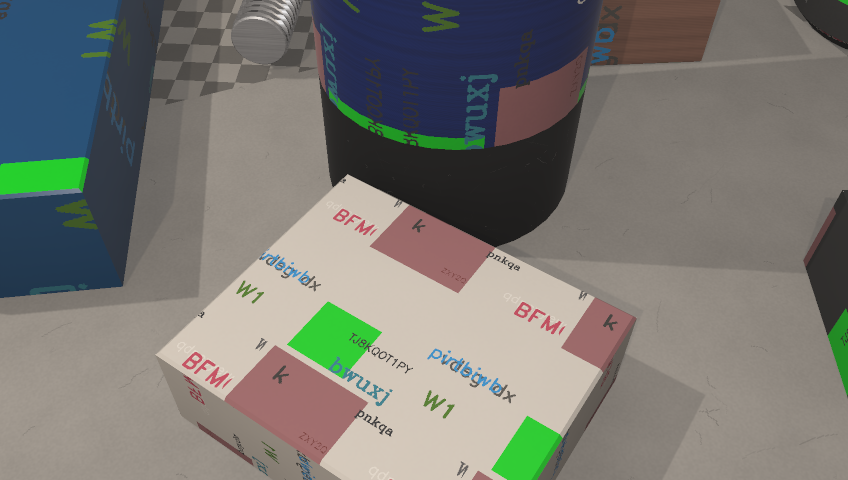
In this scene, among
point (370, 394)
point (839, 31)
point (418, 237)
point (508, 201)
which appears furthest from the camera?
point (839, 31)

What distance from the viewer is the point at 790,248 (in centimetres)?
23.8

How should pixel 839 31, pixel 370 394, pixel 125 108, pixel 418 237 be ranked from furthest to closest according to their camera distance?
pixel 839 31, pixel 125 108, pixel 418 237, pixel 370 394

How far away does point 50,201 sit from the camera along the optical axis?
0.198 meters

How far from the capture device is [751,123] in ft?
0.901

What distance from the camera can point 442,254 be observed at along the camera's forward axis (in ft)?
0.648

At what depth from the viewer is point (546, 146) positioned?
21.6 cm

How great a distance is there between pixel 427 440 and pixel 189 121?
0.511 ft

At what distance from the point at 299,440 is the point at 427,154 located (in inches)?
3.15

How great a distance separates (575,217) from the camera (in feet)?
0.804

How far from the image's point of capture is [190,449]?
19.4cm

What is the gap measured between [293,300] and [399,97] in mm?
55

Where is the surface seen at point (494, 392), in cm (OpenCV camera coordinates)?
(1.5, 3.2, 17.2)

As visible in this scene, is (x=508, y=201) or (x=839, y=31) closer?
(x=508, y=201)

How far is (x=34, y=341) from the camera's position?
21.4 cm

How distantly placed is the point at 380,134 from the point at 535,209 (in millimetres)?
53

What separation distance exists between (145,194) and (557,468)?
0.149 metres

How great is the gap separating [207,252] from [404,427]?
96 mm

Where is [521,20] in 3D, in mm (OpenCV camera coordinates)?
(21, -48, 180)

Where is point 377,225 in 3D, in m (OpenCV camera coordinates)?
(-0.012, -0.004, 0.204)

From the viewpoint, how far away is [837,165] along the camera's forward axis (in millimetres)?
261

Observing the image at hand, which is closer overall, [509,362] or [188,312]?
[509,362]

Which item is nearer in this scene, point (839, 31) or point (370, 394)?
point (370, 394)
